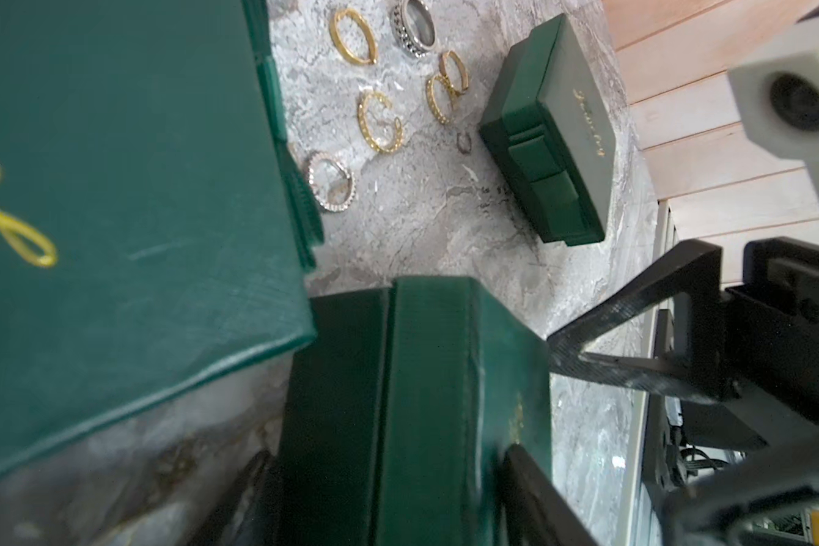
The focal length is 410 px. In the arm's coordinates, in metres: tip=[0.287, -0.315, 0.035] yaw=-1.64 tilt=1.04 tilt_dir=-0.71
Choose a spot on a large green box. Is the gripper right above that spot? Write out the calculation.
Large green box: at (68, 219)
Where the gripper would land: (390, 466)
Offset right in the picture ≈ -0.069 m
Offset up in the picture ≈ 0.036 m
Picture right, in the arm's axes = (cos(yaw), sin(yaw)) = (cos(-1.64), sin(-1.64)) = (-0.069, -0.998)
Picture up, in the arm's axes = (-sin(yaw), cos(yaw)) = (0.998, -0.069)
Move = offset right × picture right + offset up × picture up = -0.069 × (-0.069, -0.998) + 0.036 × (0.998, -0.069) = (0.041, 0.066) m
Target = tip + move = (0.287, -0.315) + (0.041, 0.066) = (0.328, -0.249) m
Distance to move = √(0.041² + 0.066²) = 0.078 m
Lined up (within 0.02 m)? 0.078 ≥ 0.02, so no
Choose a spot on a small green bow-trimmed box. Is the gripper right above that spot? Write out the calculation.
Small green bow-trimmed box: at (545, 127)
Where the gripper would land: (390, 466)
Offset right in the picture ≈ 0.087 m
Offset up in the picture ≈ 0.114 m
Picture right, in the arm's axes = (cos(yaw), sin(yaw)) = (cos(-1.64), sin(-1.64)) = (-0.069, -0.998)
Picture up, in the arm's axes = (-sin(yaw), cos(yaw)) = (0.998, -0.069)
Move = offset right × picture right + offset up × picture up = 0.087 × (-0.069, -0.998) + 0.114 × (0.998, -0.069) = (0.108, -0.095) m
Target = tip + move = (0.287, -0.315) + (0.108, -0.095) = (0.395, -0.410) m
Distance to move = √(0.108² + (-0.095)²) = 0.144 m
Lined up (within 0.02 m)? 0.144 ≥ 0.02, so no
